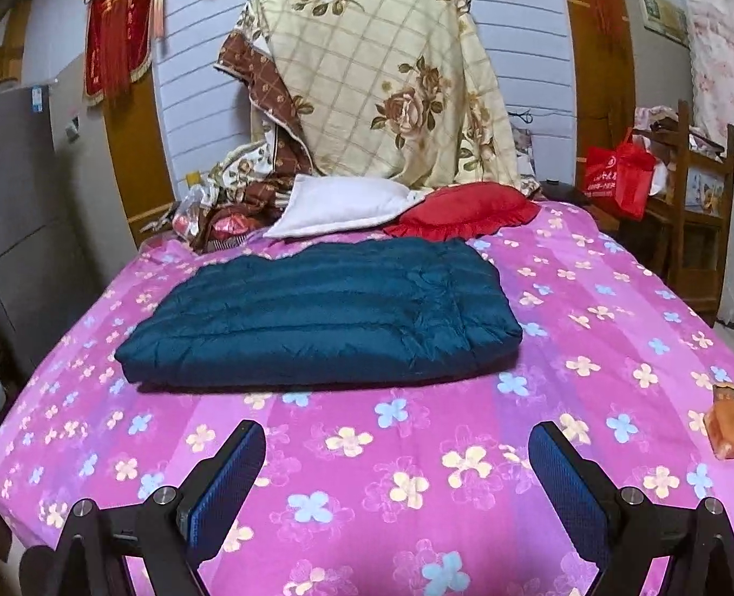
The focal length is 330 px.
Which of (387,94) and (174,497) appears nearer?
(174,497)

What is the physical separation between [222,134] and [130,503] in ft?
4.490

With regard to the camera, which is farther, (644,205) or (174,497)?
(644,205)

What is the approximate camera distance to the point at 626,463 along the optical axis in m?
0.220

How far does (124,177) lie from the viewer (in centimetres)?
123.1

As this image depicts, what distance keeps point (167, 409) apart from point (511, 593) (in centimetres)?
45.0

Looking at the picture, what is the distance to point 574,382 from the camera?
0.328 m

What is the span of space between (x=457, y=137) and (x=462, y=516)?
1148 millimetres

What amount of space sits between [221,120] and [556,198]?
1.389 meters

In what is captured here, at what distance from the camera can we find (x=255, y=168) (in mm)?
1099

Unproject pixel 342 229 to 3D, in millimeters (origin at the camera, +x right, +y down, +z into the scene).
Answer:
(-65, -178, 853)

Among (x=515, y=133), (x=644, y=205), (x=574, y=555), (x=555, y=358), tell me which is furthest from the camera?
(x=515, y=133)

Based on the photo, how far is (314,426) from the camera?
1.107 ft

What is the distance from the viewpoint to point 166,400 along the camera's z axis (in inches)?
15.68

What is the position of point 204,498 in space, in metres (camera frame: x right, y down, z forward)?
(-0.042, 0.048, 0.065)

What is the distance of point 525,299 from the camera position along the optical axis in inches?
19.18

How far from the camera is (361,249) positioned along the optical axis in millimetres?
558

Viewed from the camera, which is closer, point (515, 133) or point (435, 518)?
point (435, 518)

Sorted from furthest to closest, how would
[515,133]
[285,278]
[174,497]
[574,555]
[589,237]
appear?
[515,133] > [589,237] > [285,278] > [574,555] > [174,497]

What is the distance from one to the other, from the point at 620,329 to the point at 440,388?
30.3 centimetres

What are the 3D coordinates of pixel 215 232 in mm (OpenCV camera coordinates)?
(-515, -231, 1038)

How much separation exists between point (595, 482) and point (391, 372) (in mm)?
299

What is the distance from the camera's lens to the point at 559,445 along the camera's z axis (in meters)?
0.082
